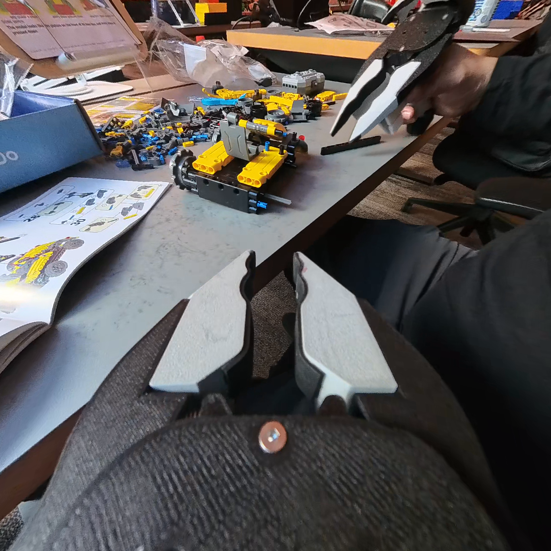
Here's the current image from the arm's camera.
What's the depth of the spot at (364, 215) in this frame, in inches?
53
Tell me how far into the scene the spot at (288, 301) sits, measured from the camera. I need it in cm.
97
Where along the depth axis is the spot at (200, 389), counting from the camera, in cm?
6
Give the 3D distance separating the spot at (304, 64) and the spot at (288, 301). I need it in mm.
789
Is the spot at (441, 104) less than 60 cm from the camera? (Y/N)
Y
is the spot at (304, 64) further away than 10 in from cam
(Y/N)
Y
